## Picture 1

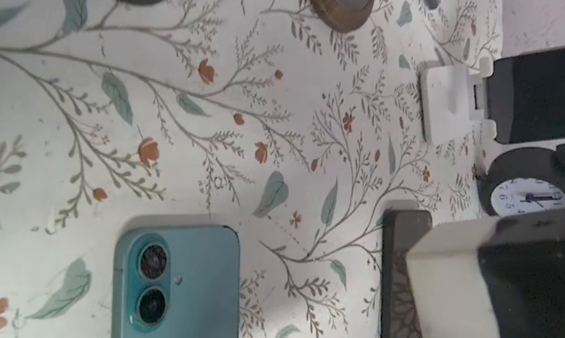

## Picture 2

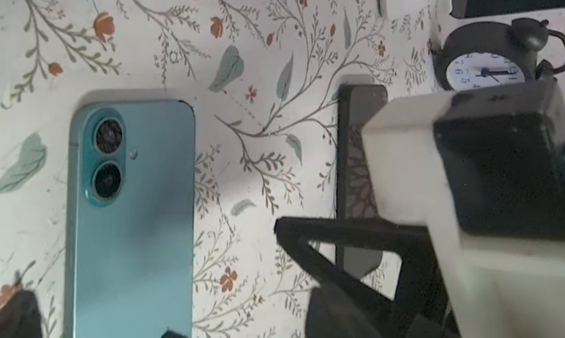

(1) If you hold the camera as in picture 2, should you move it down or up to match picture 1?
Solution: up
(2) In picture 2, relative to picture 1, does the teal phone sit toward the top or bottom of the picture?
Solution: top
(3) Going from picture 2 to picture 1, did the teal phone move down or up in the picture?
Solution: down
